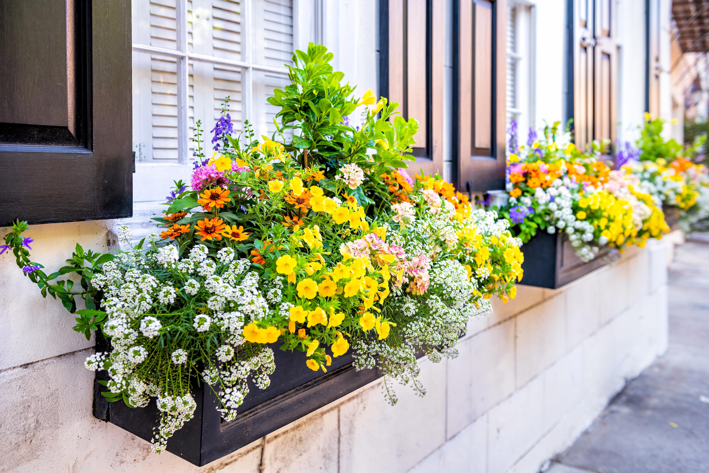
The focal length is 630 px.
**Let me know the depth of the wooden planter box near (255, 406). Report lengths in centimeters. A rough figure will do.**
The wooden planter box near (255, 406) sits about 125 centimeters away.

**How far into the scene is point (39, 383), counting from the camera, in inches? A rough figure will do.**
Maybe 49 inches.

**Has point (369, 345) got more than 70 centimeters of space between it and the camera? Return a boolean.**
true

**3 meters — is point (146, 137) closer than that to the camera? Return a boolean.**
true

